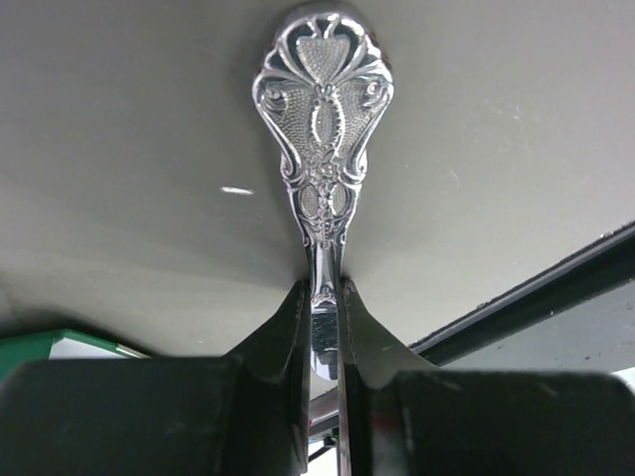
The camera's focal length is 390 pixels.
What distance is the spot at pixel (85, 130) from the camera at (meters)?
0.084 m
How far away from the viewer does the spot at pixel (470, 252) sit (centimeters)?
13.2 cm
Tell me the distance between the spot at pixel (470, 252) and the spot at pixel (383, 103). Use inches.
2.9 in
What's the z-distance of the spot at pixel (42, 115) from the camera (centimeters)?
8.0 cm
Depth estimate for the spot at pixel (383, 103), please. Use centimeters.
7.7 cm
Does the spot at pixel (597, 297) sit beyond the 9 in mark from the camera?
no
